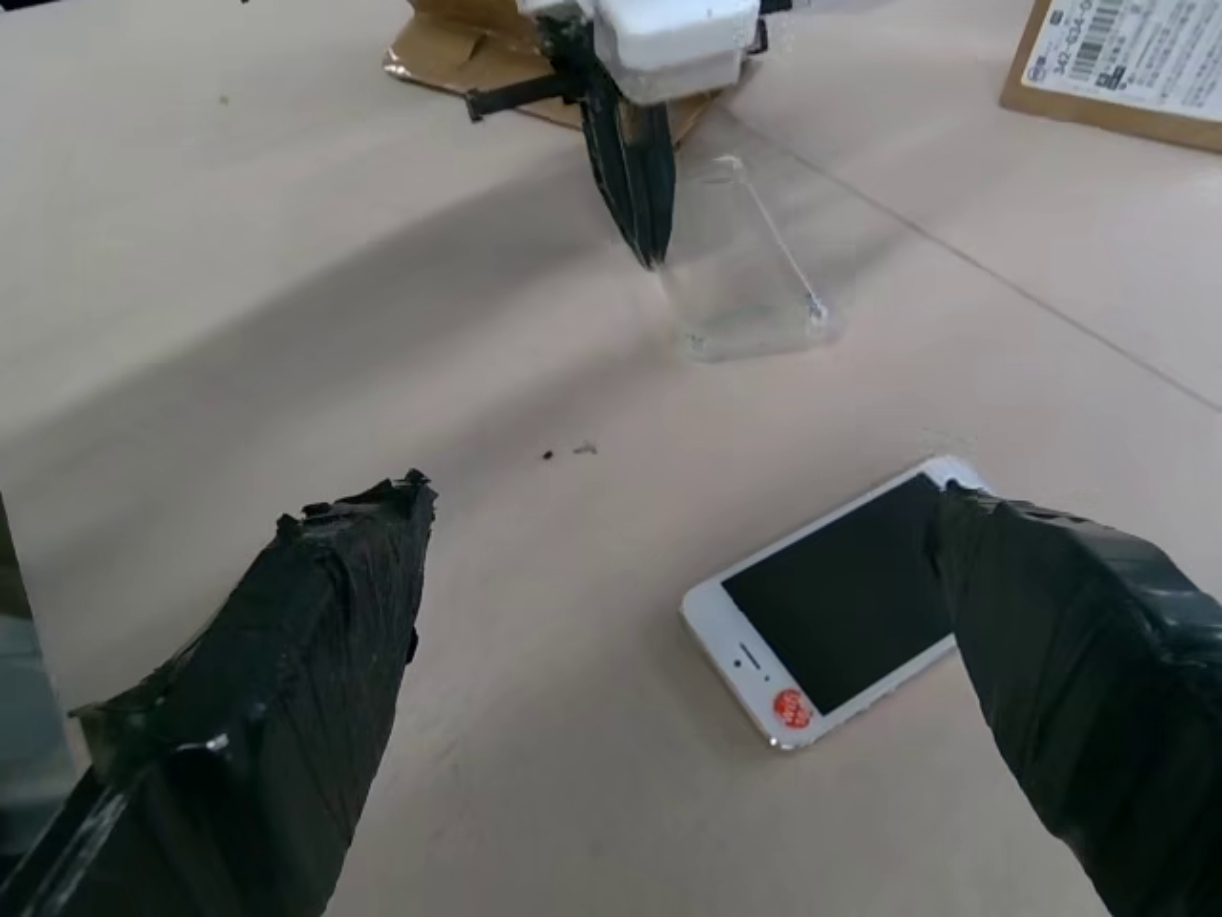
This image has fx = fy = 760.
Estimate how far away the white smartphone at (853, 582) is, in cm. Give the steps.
True span ≈ 5.5 cm
Edges: (815, 521), (912, 677)
Apparent span = sqrt((912 - 815)^2 + (677 - 521)^2) = 184 px
Distance = focal length * true span / apparent span = 760 * 5.5 / 184 = 22.7 cm
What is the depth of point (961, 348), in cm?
29.6
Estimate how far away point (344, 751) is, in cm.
7.1
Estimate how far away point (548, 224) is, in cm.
35.6
